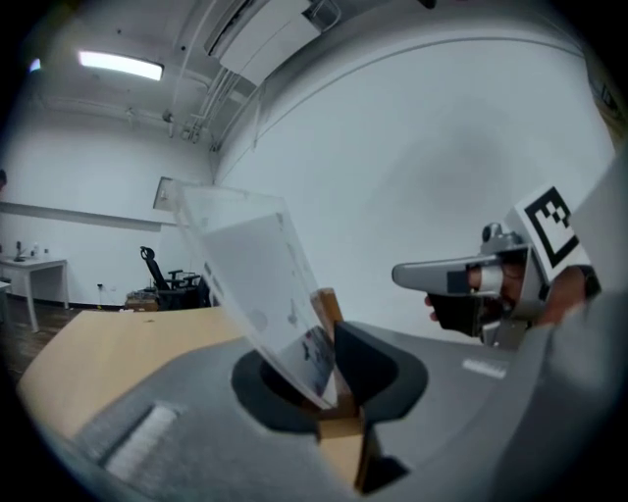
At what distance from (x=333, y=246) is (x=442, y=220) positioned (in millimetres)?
342

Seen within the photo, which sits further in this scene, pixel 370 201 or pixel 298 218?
pixel 298 218

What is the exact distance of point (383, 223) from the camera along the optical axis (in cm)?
41.1

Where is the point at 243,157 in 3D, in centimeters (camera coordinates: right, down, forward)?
(-78.9, -94.4, 127.9)

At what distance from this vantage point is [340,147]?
53.0cm

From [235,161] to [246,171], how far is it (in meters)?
0.543

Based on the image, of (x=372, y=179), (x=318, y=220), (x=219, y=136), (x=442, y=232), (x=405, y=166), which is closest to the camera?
(x=442, y=232)

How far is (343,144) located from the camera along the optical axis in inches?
20.54

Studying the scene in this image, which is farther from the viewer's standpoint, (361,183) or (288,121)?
(288,121)

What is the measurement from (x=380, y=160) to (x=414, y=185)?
0.149 meters

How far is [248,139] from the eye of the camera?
1.280 m

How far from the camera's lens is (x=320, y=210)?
1.873 ft

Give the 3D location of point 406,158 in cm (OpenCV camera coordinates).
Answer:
(26.0, -27.5, 36.9)

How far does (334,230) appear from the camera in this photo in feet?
1.711

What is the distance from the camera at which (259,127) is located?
44.23 inches

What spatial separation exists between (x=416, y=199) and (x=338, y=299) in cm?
39.1

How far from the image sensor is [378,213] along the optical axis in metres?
0.423

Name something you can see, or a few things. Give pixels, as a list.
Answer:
- panel [250,280]
